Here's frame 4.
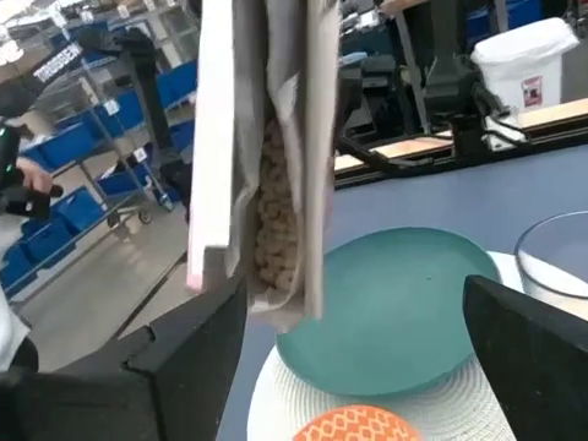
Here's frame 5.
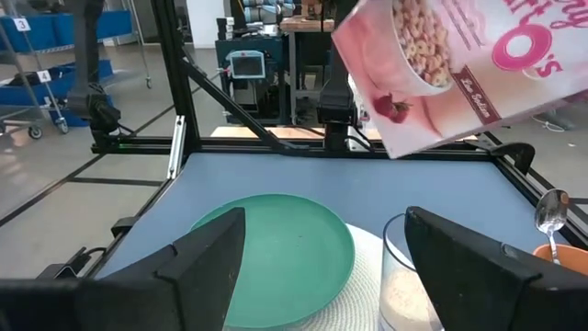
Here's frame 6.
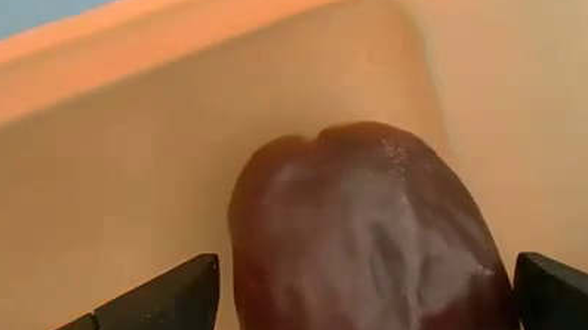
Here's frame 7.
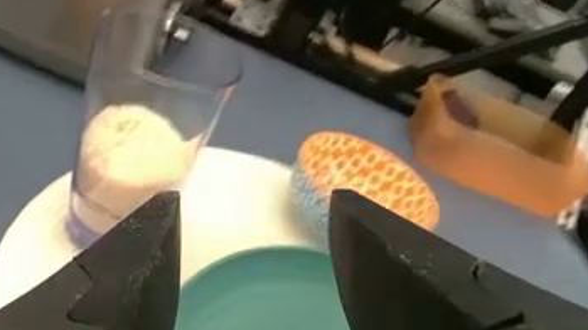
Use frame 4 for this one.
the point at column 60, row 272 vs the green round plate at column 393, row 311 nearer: The green round plate at column 393, row 311.
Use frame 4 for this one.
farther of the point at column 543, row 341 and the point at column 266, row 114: The point at column 266, row 114.
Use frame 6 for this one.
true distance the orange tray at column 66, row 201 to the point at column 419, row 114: 114 mm.
